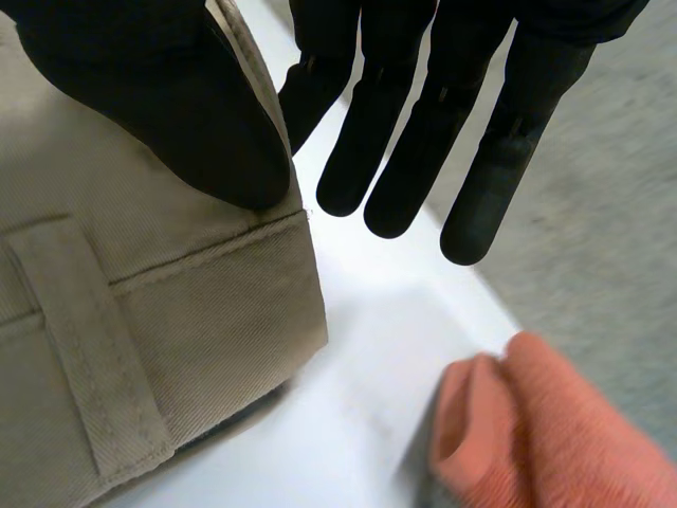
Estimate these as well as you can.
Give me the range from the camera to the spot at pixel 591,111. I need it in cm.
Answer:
~49.2 cm
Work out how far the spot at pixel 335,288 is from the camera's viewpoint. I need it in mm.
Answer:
~310 mm
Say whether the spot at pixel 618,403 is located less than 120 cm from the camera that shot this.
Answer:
yes
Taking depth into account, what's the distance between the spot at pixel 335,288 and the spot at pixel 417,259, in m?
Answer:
~0.171 m
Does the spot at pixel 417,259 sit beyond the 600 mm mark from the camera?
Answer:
no
